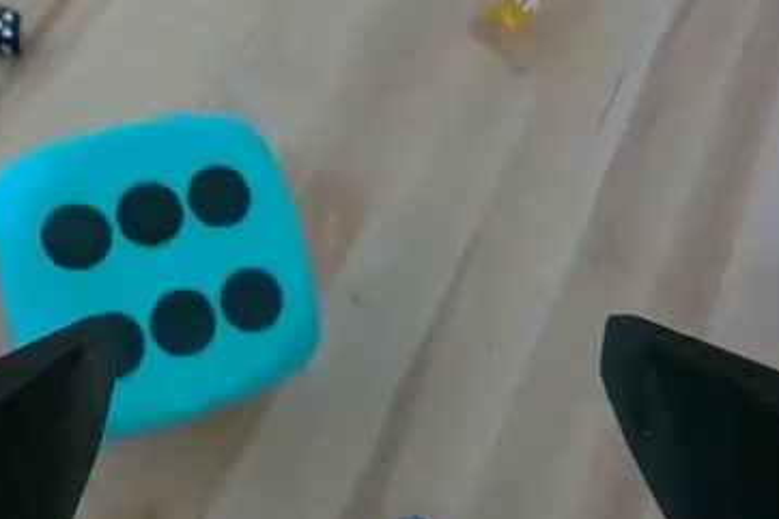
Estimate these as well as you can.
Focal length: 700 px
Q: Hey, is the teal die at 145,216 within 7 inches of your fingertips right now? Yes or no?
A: Yes.
